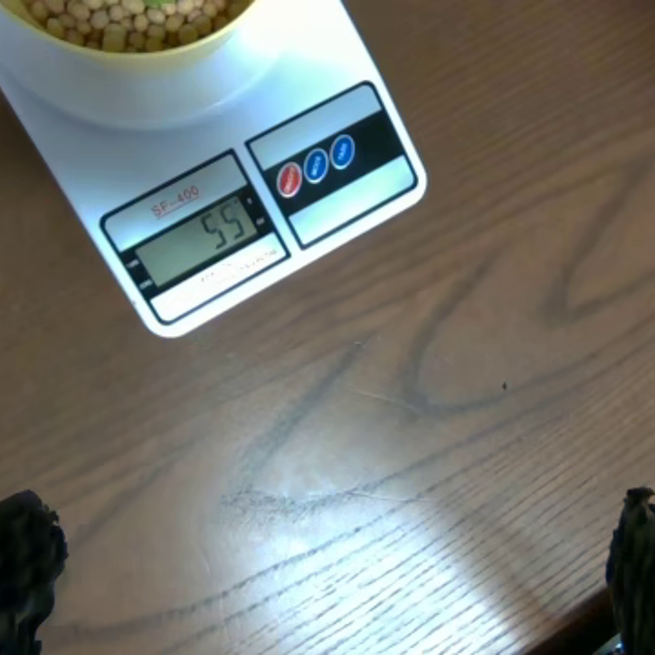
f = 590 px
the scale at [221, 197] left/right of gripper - left
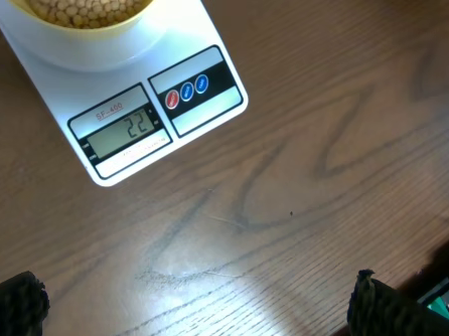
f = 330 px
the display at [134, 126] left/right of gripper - left
